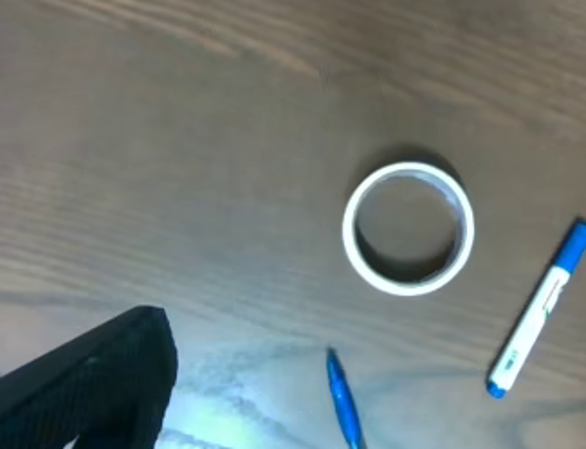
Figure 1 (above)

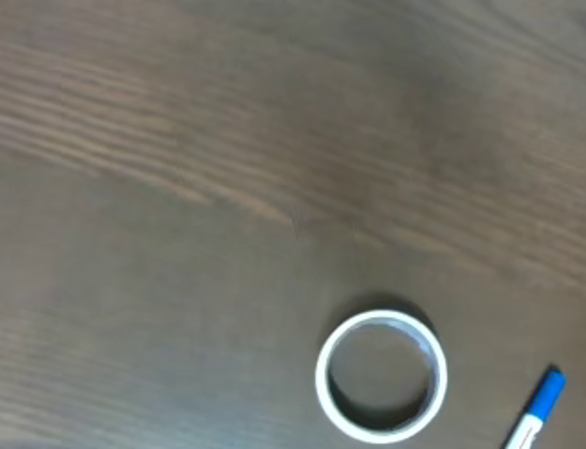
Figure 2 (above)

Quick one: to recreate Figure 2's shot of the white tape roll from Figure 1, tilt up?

yes

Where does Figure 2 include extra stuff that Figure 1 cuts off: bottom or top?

top

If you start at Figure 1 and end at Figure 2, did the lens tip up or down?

up

